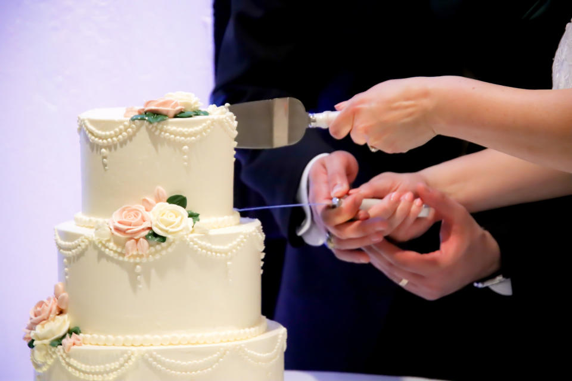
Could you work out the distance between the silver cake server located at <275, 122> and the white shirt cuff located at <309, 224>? 8.3 in.
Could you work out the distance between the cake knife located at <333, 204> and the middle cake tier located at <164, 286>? 10.6 in.
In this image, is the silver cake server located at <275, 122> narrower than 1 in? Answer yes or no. No.
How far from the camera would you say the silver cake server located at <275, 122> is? 39.1 in.
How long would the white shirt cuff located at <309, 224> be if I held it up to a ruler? 4.1 in.
